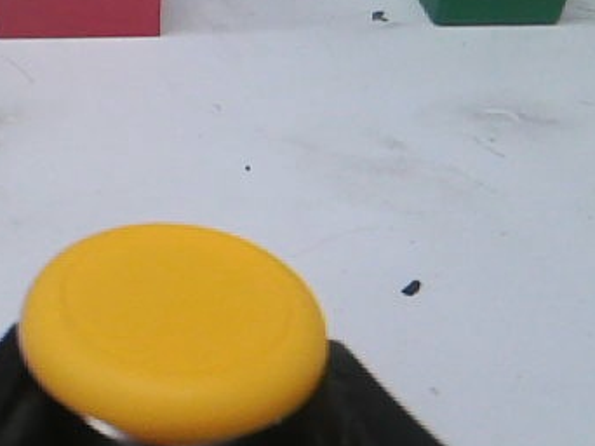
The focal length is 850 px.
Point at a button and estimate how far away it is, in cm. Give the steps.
Position in the image: (178, 335)
Endpoints: (20, 336), (326, 336)
Span in pixels = 326 − 20 = 306 px
Actual span ≈ 3.7 cm
Depth = focal length × actual span ÷ span in pixels = 850 × 3.7 ÷ 306 = 10.3 cm
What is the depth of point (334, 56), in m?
0.30
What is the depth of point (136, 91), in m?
0.28
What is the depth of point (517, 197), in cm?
24.7
